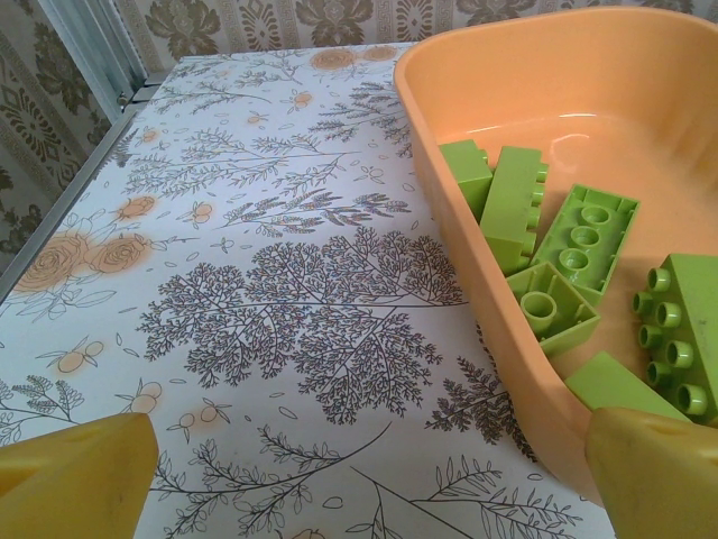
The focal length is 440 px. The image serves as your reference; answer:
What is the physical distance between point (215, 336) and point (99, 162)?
0.202 metres

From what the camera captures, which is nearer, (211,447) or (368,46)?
(211,447)

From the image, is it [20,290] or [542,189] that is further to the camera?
[20,290]

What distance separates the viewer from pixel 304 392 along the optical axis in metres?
0.182

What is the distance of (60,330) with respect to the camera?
0.215 m

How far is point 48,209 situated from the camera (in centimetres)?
35.6

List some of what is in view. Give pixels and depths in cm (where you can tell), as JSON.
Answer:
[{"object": "orange bowl", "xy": [432, 135]}, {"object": "lime green bricks", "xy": [572, 236], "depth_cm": 19.8}]

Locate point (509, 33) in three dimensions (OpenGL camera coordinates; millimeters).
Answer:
(81, 131, -239)

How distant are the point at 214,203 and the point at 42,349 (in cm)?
11.7

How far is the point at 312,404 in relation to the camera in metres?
0.178

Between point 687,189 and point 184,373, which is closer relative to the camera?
point 184,373

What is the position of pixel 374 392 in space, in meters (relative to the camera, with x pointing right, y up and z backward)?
(0.005, -0.050, -0.179)

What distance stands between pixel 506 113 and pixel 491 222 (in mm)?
116

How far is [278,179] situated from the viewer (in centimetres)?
27.6

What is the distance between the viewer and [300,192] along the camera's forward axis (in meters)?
0.265

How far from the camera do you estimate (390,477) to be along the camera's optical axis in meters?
0.157

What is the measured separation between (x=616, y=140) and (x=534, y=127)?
4.8 cm

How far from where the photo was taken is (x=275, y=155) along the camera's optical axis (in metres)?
0.292
